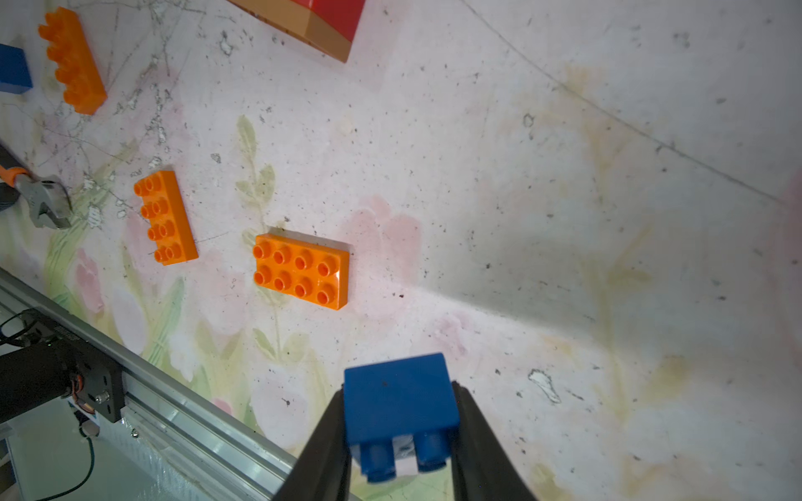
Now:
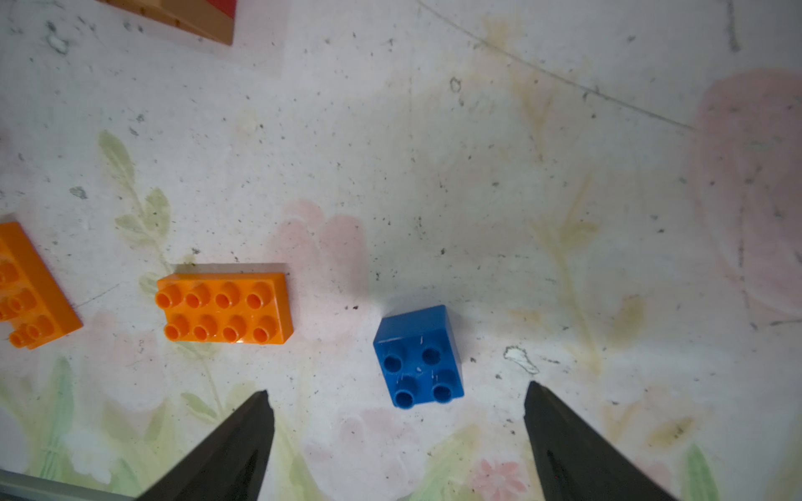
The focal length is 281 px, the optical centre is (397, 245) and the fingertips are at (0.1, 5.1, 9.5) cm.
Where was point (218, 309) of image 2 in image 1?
[295, 269]
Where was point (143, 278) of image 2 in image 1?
[245, 232]
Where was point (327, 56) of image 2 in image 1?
[419, 81]
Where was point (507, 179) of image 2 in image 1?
[562, 213]
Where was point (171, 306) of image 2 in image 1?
[262, 258]
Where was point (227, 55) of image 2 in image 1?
[340, 70]
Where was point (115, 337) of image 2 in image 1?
[217, 272]
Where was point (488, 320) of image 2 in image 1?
[519, 339]
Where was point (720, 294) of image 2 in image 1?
[783, 380]
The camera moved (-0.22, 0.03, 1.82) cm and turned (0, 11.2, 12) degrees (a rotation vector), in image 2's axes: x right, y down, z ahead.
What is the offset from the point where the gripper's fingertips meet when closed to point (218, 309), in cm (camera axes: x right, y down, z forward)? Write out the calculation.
In image 1: (295, 269)
Lens distortion: small
With the camera's turn undone = (295, 269) rotated by (0, -11.2, -12) degrees = (236, 300)
Parallax in x = 236 - 218 = 18 px
Pixels from centre = 236 - 397 = -161 px
Depth = (focal length * move right - pixels from centre * move ahead) / parallax = (281 * (-0.22) - (-161) * 1.82) / 18 = (-61.82 - (-293.02)) / 18 = 231.2 / 18 = 12.8 cm
Right of the camera = (x - centre x) * depth / focal length = (218 - 397) * 12.8 / 281 = -8.2 cm
Down from the camera = (y - centre y) * depth / focal length = (309 - 245) * 12.8 / 281 = 2.9 cm
From the fingertips = (right, down, depth) - fingertips = (-8.2, 2.9, 12.8) - (0.1, 5.1, 9.5) = (-8.3, -2.2, 3.3) cm
If I closed now, would that point be between the fingertips? no
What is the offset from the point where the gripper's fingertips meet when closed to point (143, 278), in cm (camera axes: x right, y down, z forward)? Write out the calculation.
In image 1: (245, 232)
Lens distortion: small
With the camera's turn undone = (245, 232) rotated by (0, -11.2, -12) degrees = (166, 273)
Parallax in x = 166 - 143 = 23 px
Pixels from centre = 166 - 397 = -231 px
Depth = (focal length * move right - pixels from centre * move ahead) / parallax = (281 * (-0.22) - (-231) * 1.82) / 23 = (-61.82 - (-420.42)) / 23 = 358.6 / 23 = 15.6 cm
Right of the camera = (x - centre x) * depth / focal length = (143 - 397) * 15.6 / 281 = -14.1 cm
Down from the camera = (y - centre y) * depth / focal length = (278 - 245) * 15.6 / 281 = 1.8 cm
From the fingertips = (right, down, depth) - fingertips = (-14.1, 1.8, 15.6) - (0.1, 5.1, 9.5) = (-14.2, -3.3, 6.1) cm
If I closed now, would that point be between the fingertips? no
